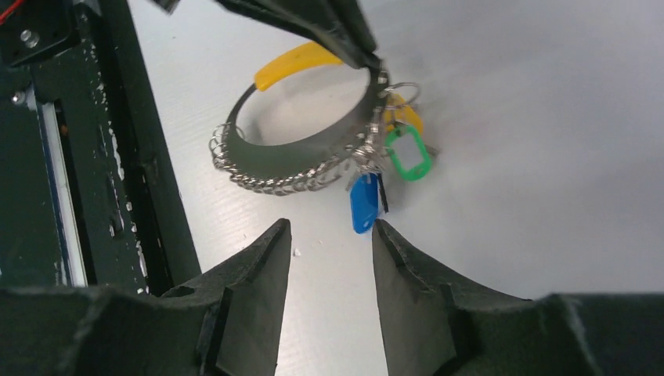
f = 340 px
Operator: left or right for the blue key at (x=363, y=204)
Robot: right
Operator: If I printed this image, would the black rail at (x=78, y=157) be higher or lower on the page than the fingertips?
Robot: higher
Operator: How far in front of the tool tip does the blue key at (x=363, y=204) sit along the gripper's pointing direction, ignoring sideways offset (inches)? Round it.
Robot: 2
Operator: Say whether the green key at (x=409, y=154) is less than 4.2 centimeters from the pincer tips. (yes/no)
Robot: no
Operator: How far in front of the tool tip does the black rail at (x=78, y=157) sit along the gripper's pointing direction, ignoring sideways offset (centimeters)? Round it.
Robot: 11
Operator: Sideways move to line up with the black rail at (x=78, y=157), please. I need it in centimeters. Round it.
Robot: left 21
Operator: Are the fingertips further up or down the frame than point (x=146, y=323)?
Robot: up
